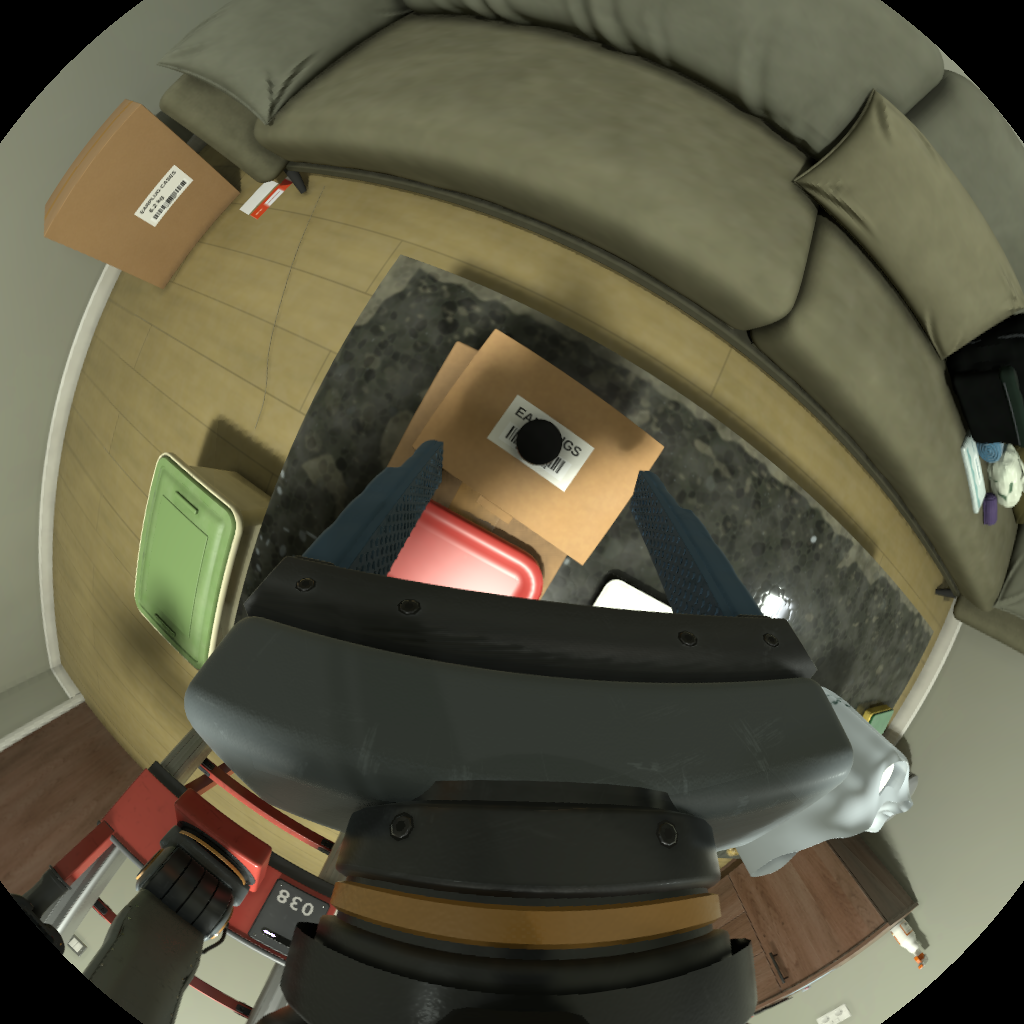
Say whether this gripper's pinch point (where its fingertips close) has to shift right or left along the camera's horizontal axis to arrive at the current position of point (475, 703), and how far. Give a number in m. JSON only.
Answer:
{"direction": "left", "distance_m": 0.021}

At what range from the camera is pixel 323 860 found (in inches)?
41.17

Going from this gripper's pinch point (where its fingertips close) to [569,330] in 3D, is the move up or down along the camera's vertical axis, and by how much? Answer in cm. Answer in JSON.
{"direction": "up", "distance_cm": 20.2}

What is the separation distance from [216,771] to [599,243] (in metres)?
1.354

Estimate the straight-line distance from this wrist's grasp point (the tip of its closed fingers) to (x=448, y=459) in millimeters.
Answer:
99

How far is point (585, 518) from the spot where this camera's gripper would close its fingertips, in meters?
0.090

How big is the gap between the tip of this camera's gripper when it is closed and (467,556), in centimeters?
13.8

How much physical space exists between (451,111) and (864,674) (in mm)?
1334

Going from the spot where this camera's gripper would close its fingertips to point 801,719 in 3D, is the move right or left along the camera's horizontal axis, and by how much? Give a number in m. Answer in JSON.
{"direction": "right", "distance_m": 0.041}

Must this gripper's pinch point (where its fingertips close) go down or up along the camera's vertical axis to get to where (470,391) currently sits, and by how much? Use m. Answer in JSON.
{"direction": "up", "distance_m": 0.070}

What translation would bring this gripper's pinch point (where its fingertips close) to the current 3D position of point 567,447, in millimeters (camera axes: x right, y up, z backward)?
(26, 28, -71)

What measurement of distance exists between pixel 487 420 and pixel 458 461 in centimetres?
3.8

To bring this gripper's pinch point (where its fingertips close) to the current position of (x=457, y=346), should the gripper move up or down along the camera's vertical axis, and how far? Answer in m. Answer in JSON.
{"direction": "up", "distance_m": 0.127}

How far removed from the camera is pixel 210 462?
0.877 m

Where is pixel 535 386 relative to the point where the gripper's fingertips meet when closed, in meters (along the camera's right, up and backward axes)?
(0.002, 0.074, -0.068)

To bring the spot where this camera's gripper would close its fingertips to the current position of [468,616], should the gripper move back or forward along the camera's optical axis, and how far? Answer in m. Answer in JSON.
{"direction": "back", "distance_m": 0.134}

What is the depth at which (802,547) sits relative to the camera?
0.445m

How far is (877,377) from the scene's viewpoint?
456 millimetres

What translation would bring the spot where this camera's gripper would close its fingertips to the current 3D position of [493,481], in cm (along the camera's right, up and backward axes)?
(-2.9, 0.2, -7.5)

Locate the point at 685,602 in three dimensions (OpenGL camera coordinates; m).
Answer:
(0.062, -0.032, -0.124)
